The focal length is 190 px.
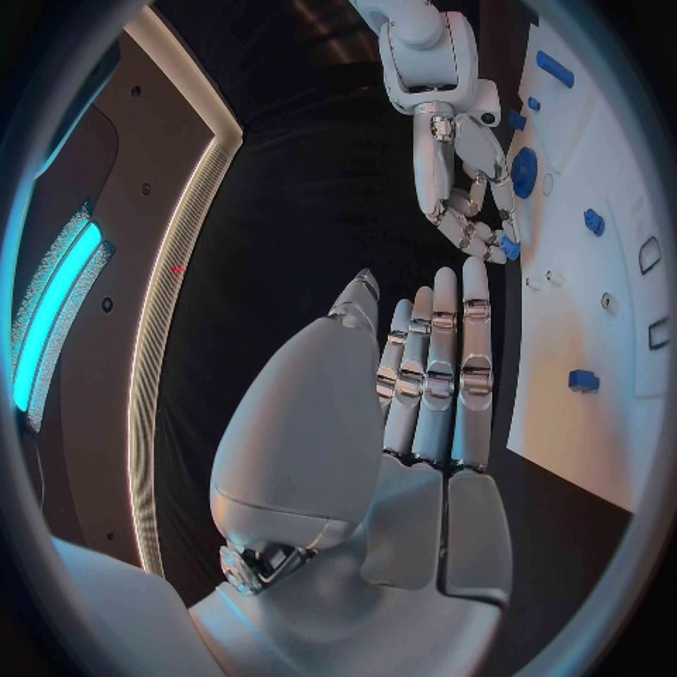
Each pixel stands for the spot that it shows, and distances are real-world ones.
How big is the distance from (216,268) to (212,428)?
0.659m

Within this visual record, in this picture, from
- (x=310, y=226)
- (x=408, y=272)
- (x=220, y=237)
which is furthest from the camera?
(x=220, y=237)

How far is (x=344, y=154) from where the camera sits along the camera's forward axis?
759 mm

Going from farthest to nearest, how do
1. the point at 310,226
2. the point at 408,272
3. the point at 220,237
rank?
the point at 220,237 → the point at 310,226 → the point at 408,272

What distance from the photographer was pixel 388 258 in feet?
2.004

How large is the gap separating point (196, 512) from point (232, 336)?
0.785 meters

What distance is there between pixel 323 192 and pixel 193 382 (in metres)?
0.971

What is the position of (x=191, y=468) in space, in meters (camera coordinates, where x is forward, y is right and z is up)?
(0.718, -0.774, -0.535)

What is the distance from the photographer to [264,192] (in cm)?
88.0

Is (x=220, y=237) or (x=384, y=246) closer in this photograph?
(x=384, y=246)

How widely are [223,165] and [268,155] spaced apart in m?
0.493

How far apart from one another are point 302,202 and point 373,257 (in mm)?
418

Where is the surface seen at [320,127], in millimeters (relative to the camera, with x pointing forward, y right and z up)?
(855, -121, 985)

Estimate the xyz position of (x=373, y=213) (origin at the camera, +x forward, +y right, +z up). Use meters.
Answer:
(0.660, 0.118, 0.378)

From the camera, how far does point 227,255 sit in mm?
875

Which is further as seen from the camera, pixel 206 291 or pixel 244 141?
pixel 244 141

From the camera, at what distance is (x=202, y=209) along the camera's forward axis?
1033 mm

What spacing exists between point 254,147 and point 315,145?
1.973 ft

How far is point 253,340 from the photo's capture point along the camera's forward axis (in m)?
0.724

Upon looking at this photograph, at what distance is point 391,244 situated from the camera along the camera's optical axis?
24.28 inches

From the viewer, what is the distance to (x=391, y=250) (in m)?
0.613

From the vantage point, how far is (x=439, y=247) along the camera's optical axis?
56.2cm
